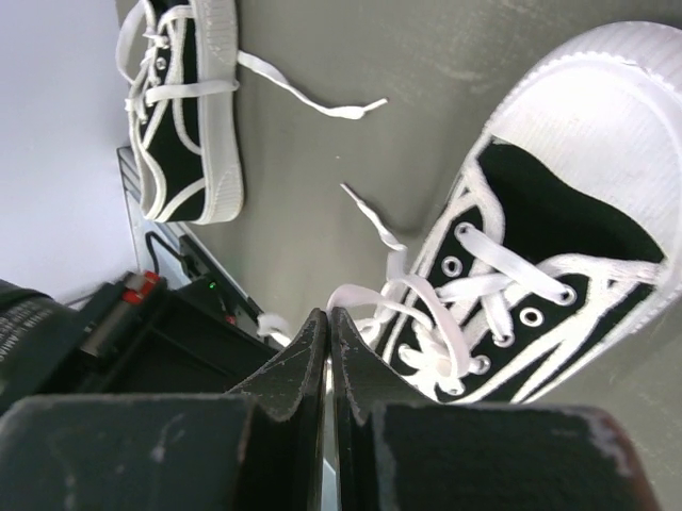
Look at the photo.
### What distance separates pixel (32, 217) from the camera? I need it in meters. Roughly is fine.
0.64 m or so.

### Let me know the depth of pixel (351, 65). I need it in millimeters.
251 mm, roughly.

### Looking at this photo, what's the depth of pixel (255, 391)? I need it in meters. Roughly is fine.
Depth: 0.08 m.

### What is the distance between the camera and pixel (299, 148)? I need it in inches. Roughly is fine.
13 in from the camera.

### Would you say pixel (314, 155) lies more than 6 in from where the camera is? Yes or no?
yes

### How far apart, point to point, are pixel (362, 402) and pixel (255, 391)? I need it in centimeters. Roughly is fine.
Roughly 2 cm.

